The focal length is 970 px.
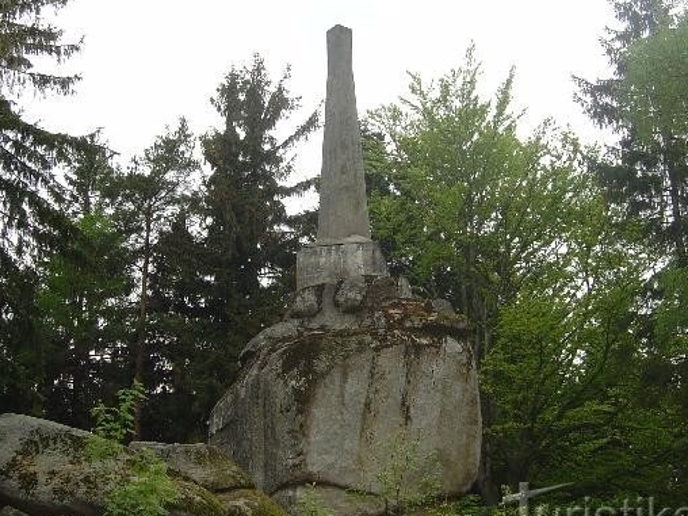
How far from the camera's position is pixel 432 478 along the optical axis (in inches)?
388

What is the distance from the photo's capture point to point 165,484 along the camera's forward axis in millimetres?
7822

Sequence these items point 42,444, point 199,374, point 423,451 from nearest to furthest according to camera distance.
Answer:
1. point 42,444
2. point 423,451
3. point 199,374

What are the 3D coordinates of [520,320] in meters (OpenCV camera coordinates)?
(2.96, 1.04, 16.27)

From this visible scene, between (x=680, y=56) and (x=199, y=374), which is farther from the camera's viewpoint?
(x=199, y=374)

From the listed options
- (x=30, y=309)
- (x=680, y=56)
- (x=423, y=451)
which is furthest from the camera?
(x=30, y=309)

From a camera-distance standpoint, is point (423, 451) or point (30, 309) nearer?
point (423, 451)

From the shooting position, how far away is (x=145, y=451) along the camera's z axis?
8.38 m

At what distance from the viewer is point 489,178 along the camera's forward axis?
18435mm

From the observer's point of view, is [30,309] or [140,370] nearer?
[30,309]

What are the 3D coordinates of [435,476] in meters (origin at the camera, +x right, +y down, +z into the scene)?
(0.95, 2.26, 10.08)

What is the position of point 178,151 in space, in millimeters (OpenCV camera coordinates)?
(-4444, -2867, 25933)

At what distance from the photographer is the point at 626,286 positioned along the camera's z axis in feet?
56.7

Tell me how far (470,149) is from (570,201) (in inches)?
84.5

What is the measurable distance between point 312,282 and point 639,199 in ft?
31.7

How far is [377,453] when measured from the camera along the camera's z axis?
33.8ft

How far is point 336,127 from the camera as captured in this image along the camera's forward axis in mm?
13235

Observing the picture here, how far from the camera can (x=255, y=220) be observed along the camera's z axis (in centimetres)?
2397

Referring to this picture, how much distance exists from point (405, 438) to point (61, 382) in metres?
15.4

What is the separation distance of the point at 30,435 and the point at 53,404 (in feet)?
51.0

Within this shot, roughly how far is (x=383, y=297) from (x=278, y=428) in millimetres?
1975

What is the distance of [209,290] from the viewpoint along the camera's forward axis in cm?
2356

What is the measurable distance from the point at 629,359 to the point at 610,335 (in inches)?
22.9
